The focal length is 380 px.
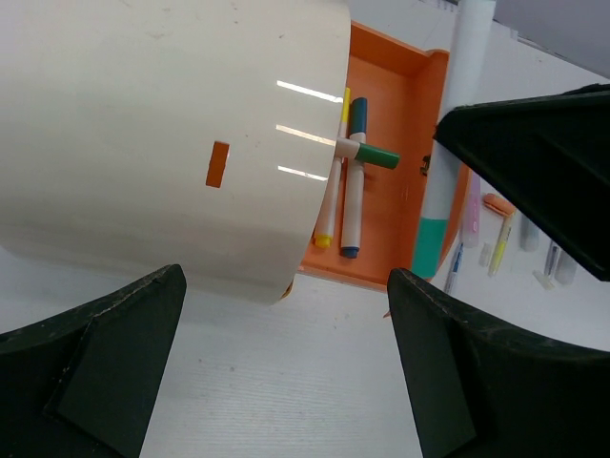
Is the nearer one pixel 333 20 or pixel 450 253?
pixel 333 20

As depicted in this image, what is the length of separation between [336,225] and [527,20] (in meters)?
0.634

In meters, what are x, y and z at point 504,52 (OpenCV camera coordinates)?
(0.347, -0.302, 0.620)

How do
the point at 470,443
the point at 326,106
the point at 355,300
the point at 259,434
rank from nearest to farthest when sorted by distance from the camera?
the point at 470,443 → the point at 326,106 → the point at 259,434 → the point at 355,300

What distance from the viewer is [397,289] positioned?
0.137 m

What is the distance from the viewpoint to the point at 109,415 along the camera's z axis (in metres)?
0.093

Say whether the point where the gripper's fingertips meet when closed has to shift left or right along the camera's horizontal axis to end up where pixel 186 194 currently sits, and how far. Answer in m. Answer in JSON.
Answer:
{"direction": "left", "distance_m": 0.050}

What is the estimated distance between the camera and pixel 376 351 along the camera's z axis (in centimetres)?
44.7

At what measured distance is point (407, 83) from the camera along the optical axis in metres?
0.310

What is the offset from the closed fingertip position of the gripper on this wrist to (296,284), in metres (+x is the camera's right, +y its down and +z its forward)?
(0.004, 0.044, 0.284)

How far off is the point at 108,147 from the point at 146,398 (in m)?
0.115

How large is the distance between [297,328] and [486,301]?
0.273 metres

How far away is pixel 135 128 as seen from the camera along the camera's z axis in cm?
17.3

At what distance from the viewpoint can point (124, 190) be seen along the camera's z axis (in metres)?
0.181

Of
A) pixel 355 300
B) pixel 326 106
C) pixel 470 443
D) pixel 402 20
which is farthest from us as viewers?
pixel 402 20

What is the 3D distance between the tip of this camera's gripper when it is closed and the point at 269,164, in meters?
0.064

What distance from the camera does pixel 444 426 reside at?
0.093 m

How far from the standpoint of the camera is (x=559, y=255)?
1.852 feet

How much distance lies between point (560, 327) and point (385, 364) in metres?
0.295

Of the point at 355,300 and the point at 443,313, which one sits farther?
the point at 355,300

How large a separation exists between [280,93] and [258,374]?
0.310m

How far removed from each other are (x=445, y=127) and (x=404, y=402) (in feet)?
1.285

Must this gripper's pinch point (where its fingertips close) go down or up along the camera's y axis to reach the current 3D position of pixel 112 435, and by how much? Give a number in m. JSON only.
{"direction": "down", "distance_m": 0.035}

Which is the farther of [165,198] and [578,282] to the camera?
[578,282]

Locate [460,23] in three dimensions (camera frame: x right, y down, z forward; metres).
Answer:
(0.064, -0.082, 0.146)

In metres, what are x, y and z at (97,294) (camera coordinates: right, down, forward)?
(-0.199, 0.062, 0.370)

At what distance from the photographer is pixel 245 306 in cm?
41.1
